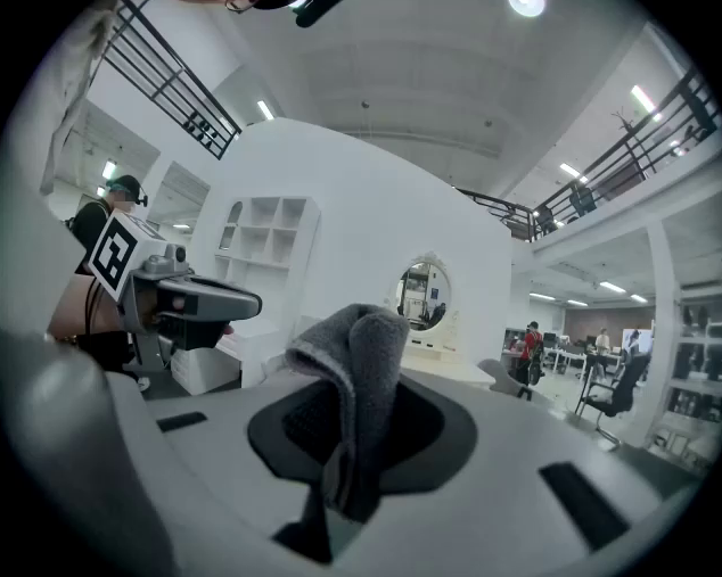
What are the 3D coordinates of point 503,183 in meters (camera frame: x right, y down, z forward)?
(3.803, -2.784, 3.296)

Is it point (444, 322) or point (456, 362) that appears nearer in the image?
point (456, 362)

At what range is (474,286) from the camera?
50.45 inches

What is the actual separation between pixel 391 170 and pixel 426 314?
1447 mm

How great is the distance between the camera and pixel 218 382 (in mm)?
1129

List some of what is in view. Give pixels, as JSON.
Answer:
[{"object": "cloth", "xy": [364, 359]}]

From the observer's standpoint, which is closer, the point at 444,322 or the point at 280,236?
the point at 444,322

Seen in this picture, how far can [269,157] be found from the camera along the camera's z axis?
1793 mm

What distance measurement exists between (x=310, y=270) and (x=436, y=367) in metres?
1.290

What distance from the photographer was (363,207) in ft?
4.924

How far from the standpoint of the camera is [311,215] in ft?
4.729

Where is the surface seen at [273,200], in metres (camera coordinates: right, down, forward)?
(-0.839, -0.833, 1.437)

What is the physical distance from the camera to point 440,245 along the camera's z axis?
4.444 ft

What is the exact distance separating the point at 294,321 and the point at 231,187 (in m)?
2.116

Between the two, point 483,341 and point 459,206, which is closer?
point 483,341

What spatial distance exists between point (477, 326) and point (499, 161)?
4.776 metres

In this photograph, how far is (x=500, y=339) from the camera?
1.205 meters

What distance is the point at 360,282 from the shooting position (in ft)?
4.716
